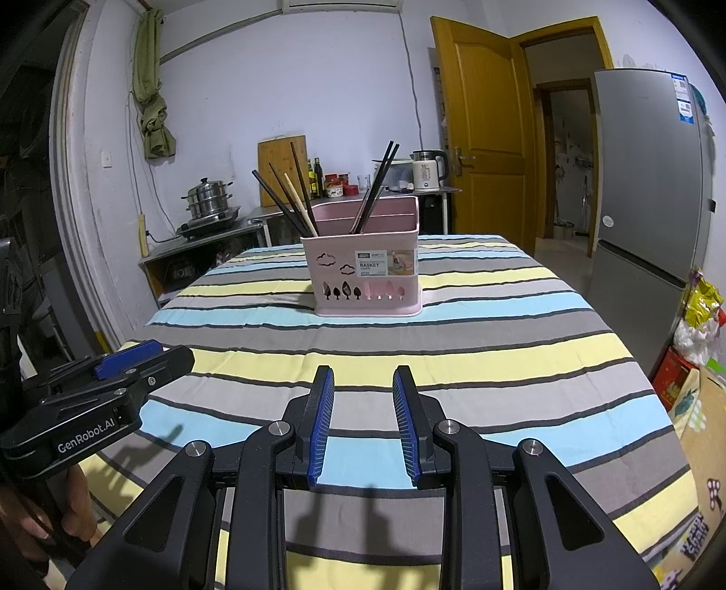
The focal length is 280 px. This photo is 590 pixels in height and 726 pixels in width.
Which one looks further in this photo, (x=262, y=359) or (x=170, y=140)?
(x=170, y=140)

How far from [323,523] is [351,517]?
0.064ft

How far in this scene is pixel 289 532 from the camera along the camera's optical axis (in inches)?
5.25

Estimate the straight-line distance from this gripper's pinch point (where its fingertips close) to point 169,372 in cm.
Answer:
11.4

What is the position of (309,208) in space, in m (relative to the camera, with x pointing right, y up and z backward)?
(-0.070, 0.130, -0.358)

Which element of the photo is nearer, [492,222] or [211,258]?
[211,258]

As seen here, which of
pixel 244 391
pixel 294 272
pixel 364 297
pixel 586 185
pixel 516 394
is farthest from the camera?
pixel 586 185

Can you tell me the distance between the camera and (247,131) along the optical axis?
142.3cm

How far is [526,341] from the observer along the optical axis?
0.883ft

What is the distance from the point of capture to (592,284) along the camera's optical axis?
0.930m

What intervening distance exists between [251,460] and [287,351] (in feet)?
0.847

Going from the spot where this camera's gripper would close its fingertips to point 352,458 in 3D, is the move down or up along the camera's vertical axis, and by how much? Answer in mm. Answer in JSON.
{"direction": "down", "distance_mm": 79}

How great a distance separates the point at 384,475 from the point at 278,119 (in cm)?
189.9

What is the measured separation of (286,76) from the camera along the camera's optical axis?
1308 millimetres

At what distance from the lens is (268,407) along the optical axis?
0.239 m

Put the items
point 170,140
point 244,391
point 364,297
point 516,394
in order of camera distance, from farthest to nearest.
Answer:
point 170,140, point 364,297, point 244,391, point 516,394

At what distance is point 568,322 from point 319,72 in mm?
1950

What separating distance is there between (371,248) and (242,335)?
0.206m

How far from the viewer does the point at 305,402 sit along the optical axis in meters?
0.096

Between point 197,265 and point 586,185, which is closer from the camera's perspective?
point 197,265

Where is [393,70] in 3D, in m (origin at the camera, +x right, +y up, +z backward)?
(0.222, 1.618, -1.418)

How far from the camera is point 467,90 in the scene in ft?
4.176

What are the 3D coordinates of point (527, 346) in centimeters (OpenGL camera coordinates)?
(18.0, -4.5, -26.2)

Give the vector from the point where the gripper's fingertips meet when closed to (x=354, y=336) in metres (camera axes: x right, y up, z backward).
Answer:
(-0.009, 0.000, -0.198)

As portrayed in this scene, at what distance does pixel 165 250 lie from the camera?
121.1cm

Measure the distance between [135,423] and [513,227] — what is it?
2.205 m

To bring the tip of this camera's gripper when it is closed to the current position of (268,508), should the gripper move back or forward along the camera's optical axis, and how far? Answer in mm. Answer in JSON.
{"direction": "back", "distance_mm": 81}
